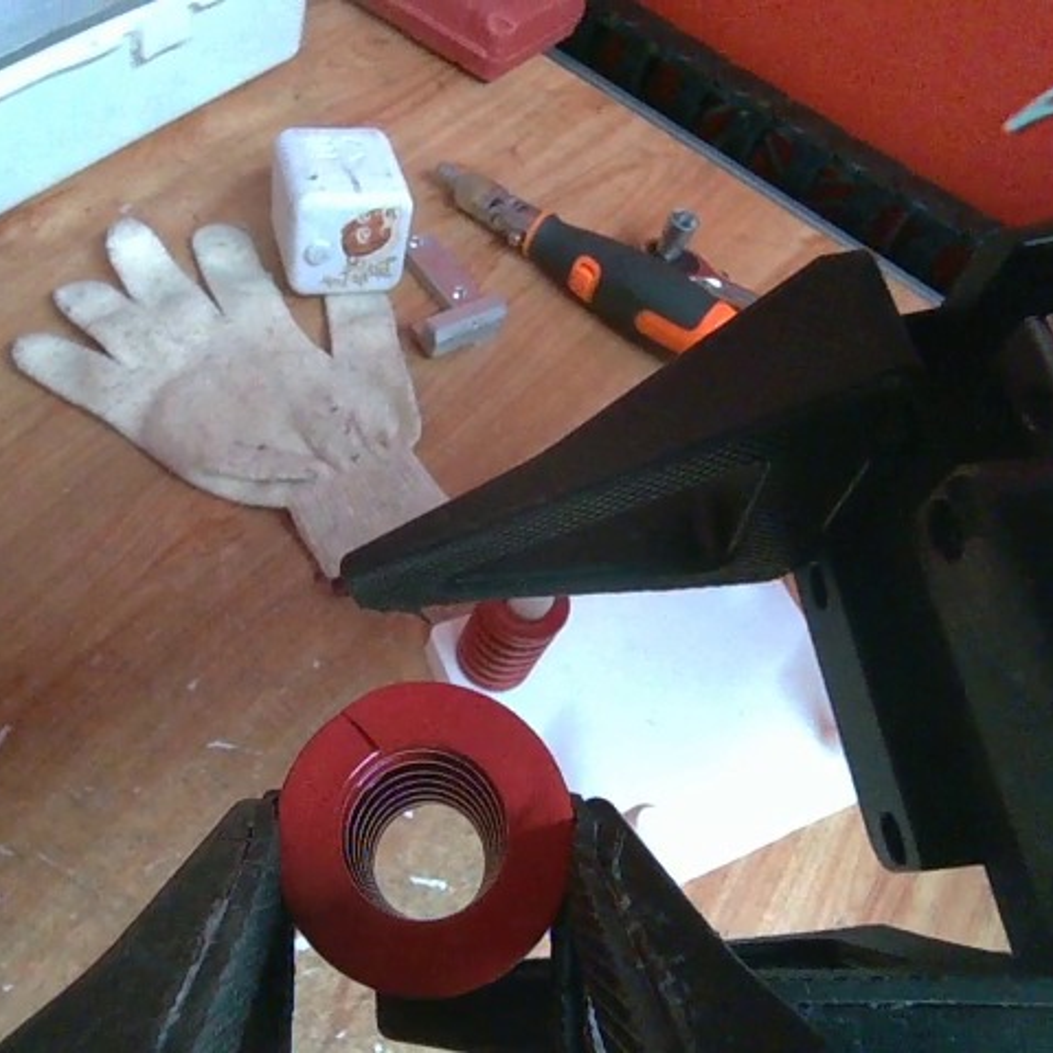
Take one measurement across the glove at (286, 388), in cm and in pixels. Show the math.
True size ≈ 18.5 cm
Edge pixels: (119, 277), (440, 491)
Apparent size = sqrt((440 - 119)^2 + (491 - 277)^2) = 386 px
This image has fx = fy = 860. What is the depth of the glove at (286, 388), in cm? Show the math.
Depth = focal length * true size / apparent size = 860 * 18.5 / 386 = 41.2 cm
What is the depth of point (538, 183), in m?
0.507
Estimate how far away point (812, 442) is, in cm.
10.4
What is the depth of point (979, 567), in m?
0.090
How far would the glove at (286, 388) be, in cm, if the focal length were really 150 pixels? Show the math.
Depth = focal length * true size / apparent size = 150 * 18.5 / 386 = 7.2 cm
